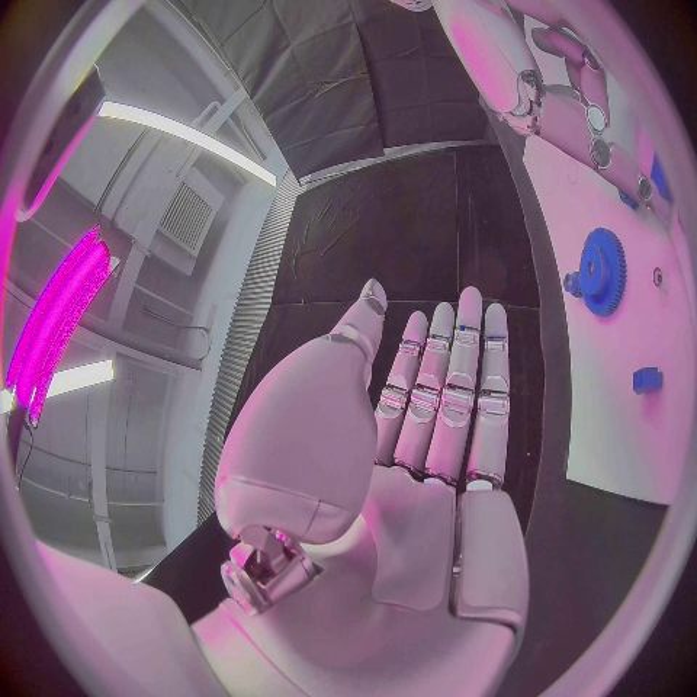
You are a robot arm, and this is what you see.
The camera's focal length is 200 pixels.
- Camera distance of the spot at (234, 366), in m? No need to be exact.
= 1.12
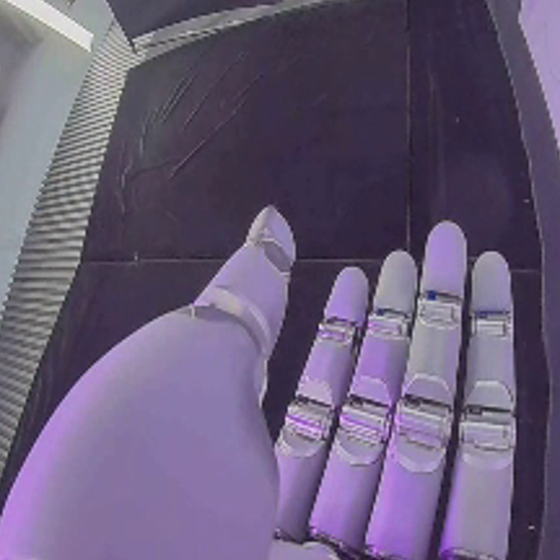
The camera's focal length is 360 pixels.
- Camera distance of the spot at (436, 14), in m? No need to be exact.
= 0.93
